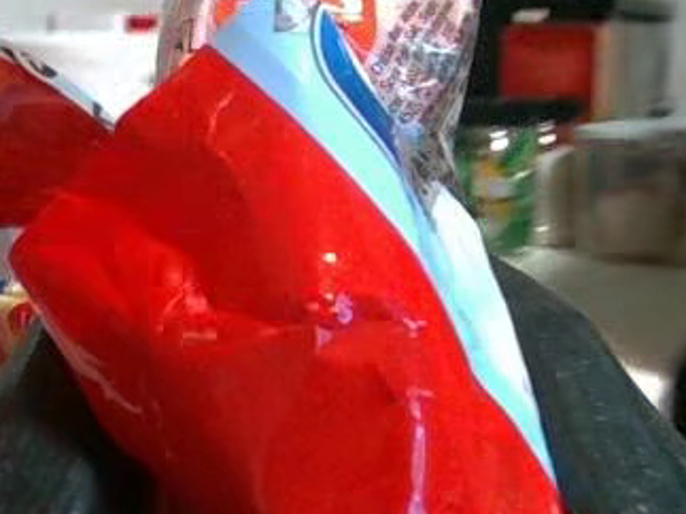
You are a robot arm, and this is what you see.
Prompt: Depth of the spot at column 79, row 304 from the viewer? Use cm.
Response: Its depth is about 5.9 centimetres.

Prompt: The spot at column 103, row 447 or the spot at column 631, row 230, farther from camera?
Response: That would be the spot at column 631, row 230.

Prompt: What's the z-distance of the spot at column 226, row 26 from the camera? Use cm.
Response: Roughly 6.4 centimetres from the viewpoint.

Prompt: Give the depth of the spot at column 45, row 230 relative to the camera. Use cm.
Response: It's roughly 6.2 centimetres from the lens.

Prompt: Is the spot at column 81, row 508 out past 12 centimetres from the camera?
Response: no

